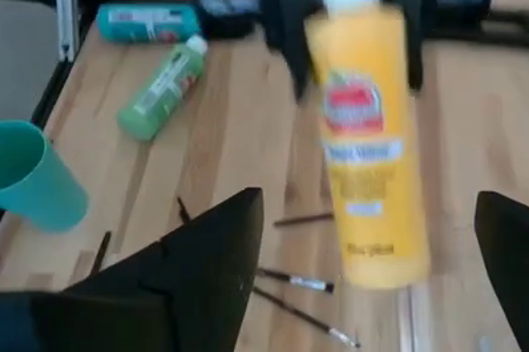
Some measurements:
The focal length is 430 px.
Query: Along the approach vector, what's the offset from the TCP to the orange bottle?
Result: 9.6cm ahead.
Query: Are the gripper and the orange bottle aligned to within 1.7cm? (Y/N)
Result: N.
